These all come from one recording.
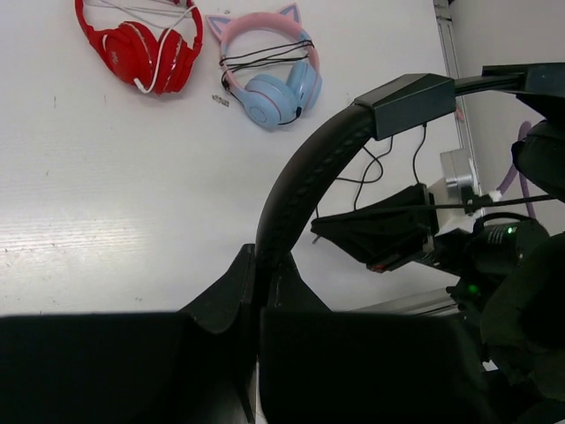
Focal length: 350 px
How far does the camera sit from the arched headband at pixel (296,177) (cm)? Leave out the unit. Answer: 10.4
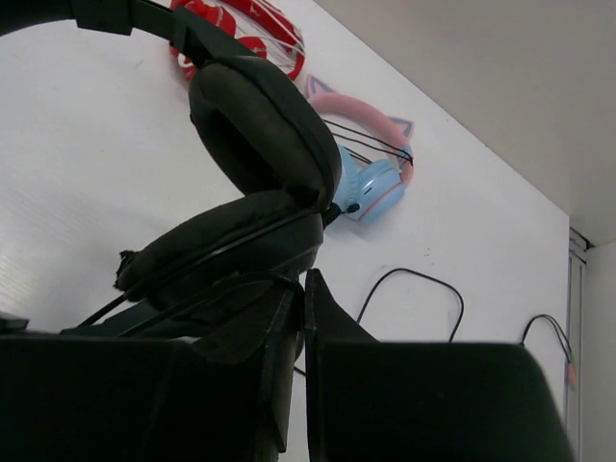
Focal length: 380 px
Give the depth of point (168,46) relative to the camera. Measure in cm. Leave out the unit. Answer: 45.3
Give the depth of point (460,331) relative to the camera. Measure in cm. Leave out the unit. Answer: 50.5
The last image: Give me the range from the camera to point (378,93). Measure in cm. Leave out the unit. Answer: 60.3
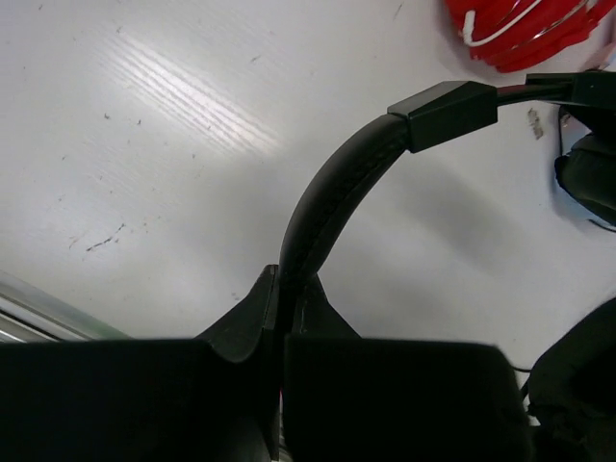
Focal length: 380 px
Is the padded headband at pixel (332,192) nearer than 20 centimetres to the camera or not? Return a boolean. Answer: True
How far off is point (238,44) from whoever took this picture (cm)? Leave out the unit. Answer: 31.5
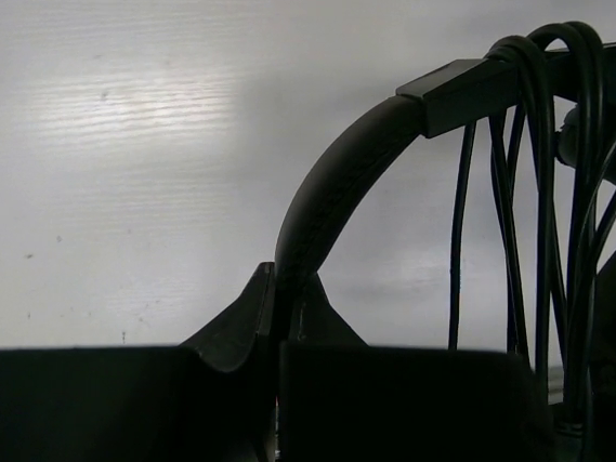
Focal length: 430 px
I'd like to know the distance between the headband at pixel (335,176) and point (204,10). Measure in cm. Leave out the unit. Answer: 23.9
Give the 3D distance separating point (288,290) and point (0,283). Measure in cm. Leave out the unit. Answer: 30.3
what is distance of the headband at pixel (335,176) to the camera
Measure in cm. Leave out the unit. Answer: 10.1
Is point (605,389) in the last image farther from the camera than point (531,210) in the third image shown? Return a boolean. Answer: False
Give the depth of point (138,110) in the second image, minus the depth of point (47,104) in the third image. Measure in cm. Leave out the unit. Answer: 10.6
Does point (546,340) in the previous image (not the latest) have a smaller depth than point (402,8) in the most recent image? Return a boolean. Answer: False
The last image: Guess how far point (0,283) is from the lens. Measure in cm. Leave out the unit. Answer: 31.5
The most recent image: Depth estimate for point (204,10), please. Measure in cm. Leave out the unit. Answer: 28.2
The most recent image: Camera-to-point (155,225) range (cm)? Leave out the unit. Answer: 31.9
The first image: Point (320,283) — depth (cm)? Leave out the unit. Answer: 60.7
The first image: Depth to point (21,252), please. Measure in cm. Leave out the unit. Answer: 44.2
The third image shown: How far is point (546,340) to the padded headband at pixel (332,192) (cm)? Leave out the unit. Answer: 42.7
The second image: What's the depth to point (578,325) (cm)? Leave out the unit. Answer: 65.5
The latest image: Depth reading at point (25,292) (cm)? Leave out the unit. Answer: 31.9
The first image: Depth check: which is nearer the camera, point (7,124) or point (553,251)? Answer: point (553,251)
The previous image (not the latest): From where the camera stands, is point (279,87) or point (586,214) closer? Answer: point (279,87)
